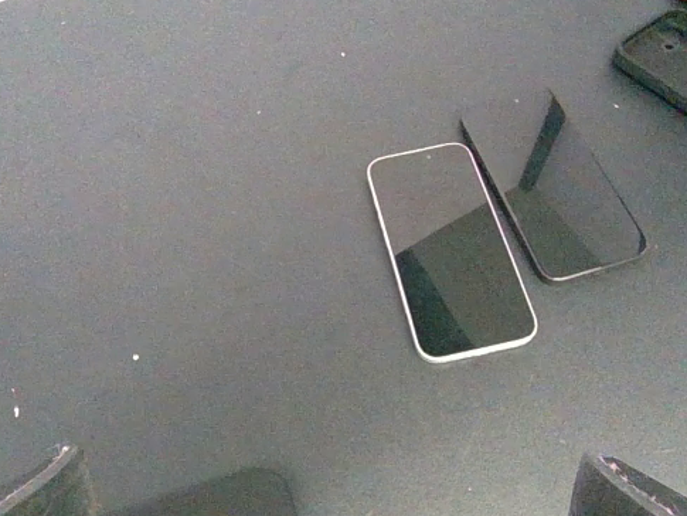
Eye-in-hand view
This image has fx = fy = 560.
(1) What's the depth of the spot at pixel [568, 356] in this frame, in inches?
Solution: 12.4 in
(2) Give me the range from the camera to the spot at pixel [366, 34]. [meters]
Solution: 0.458 m
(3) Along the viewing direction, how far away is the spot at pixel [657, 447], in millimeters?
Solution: 287 mm
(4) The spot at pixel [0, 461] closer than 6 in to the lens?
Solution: No
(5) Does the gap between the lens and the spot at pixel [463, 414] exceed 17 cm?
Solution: Yes
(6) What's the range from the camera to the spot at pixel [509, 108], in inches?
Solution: 15.9 in
